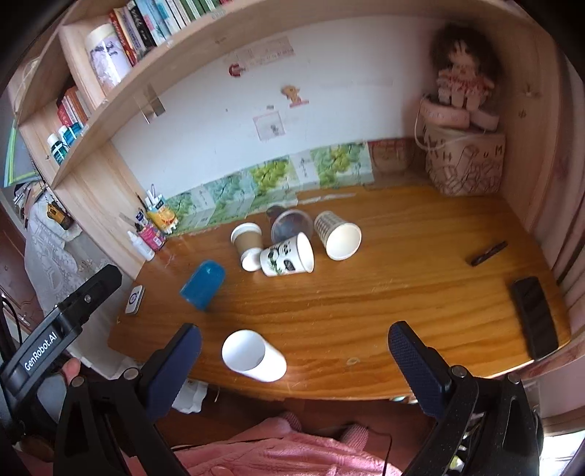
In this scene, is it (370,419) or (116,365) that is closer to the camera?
(116,365)

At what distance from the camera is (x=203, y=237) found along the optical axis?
2.081 feet

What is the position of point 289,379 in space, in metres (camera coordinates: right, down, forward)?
(-0.009, 0.182, 0.305)

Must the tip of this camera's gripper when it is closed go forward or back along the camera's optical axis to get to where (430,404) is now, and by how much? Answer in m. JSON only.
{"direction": "back", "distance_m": 0.068}

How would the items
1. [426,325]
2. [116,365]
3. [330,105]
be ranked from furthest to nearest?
1. [116,365]
2. [330,105]
3. [426,325]

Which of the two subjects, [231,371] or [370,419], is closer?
[231,371]

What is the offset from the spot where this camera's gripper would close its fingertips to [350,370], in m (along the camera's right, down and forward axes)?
(0.076, 0.122, 0.158)

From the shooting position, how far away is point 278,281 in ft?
1.432

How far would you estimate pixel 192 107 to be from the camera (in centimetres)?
46.2

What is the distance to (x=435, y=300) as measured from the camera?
0.306 meters

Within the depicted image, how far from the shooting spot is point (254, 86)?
42.2cm

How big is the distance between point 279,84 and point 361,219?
376mm

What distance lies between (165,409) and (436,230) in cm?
47.8

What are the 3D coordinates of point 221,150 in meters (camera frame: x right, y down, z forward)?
(-0.213, -0.309, 0.568)

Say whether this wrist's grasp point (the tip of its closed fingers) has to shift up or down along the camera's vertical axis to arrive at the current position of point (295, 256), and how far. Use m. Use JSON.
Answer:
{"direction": "up", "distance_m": 0.040}

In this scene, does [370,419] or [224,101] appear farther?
[370,419]

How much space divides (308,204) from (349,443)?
0.878 metres

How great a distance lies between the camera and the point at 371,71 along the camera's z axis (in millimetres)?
359

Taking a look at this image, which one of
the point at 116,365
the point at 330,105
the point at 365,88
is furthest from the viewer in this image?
the point at 116,365

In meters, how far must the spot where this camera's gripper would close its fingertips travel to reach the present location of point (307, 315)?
0.248

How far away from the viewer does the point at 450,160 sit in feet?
1.193

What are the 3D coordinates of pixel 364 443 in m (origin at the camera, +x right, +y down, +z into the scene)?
(0.273, 0.736, 0.648)

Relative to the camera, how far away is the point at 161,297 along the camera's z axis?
0.526 m

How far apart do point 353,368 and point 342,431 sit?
0.742 meters

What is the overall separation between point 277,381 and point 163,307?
371mm

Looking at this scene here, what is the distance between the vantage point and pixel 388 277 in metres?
0.364

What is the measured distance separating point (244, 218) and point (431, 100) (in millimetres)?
582
